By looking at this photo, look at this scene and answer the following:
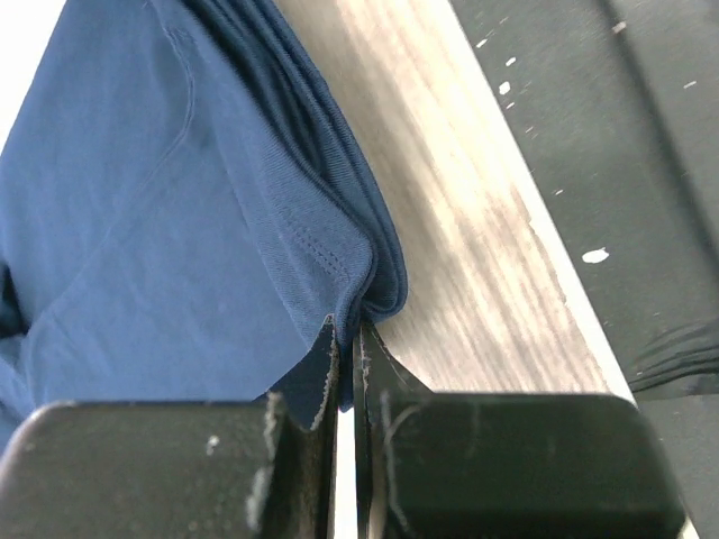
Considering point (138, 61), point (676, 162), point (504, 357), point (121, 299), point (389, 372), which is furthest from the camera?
point (121, 299)

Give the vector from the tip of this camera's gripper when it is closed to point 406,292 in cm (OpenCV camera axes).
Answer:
(2.0, -1.1, 1.2)

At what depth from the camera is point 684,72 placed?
11.2cm

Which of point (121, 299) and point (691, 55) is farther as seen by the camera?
point (121, 299)

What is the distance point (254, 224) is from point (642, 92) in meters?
0.151

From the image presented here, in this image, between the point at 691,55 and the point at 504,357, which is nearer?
the point at 691,55

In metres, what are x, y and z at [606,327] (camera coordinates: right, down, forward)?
(0.083, 0.019, 0.147)

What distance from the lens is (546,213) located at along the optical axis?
5.76 inches

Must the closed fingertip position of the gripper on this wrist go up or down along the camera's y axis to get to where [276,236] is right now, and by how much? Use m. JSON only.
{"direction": "up", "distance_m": 0.033}

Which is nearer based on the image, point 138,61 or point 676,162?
point 676,162

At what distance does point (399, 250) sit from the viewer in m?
0.161

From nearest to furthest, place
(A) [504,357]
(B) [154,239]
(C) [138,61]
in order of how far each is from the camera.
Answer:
(A) [504,357] < (C) [138,61] < (B) [154,239]

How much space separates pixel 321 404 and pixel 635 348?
119 millimetres

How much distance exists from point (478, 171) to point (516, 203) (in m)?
0.017

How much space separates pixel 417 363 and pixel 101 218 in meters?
0.214

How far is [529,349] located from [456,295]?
0.108 feet

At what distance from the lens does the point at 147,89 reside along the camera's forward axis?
0.703 feet

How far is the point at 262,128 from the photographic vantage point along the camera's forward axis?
0.548 ft

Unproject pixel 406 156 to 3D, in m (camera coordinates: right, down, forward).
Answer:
(0.017, -0.043, 0.163)

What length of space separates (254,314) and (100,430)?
196 mm

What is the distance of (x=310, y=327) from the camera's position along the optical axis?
0.643ft

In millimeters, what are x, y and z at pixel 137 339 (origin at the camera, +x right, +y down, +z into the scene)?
(-148, 45, 291)

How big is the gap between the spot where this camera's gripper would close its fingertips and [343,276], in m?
0.018

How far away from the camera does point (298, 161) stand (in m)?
0.163

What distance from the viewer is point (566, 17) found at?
13.1 cm

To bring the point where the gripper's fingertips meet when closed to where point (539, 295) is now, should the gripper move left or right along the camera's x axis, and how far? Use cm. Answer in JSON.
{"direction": "right", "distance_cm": 6.6}

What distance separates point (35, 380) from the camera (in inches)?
15.36
